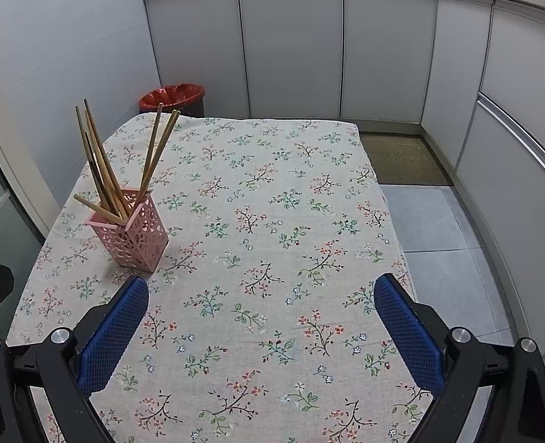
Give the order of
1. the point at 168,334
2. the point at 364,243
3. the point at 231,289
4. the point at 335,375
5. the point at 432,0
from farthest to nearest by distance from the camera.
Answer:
the point at 432,0, the point at 364,243, the point at 231,289, the point at 168,334, the point at 335,375

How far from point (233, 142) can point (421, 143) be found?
38.62 inches

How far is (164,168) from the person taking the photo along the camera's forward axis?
0.538 metres

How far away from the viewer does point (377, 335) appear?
0.288 m

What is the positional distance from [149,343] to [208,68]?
106.7 cm

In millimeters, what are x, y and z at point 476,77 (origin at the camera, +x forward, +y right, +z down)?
(618, 659, -440)

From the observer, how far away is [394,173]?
1.000m

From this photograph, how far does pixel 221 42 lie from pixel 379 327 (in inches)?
43.00

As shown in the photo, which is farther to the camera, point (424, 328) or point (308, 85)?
point (308, 85)

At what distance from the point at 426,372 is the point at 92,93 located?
0.934 m

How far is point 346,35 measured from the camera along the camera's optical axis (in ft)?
2.867

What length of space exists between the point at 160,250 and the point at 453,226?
2.860 feet

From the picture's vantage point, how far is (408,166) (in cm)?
103.1

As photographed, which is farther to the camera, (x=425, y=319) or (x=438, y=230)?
(x=438, y=230)

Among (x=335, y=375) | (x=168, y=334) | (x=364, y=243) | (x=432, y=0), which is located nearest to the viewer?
(x=335, y=375)

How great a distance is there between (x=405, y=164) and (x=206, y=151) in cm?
83.6

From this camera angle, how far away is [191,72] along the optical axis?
1021 millimetres

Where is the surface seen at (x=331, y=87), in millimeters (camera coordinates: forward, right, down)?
(1042, 248, -550)

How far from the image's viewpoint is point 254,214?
0.443m

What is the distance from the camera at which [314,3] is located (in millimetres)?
791

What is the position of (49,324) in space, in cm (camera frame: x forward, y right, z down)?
(29.1, -32.3, 16.1)

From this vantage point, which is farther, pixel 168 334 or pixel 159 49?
pixel 159 49

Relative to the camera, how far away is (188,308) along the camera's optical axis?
33.0 cm
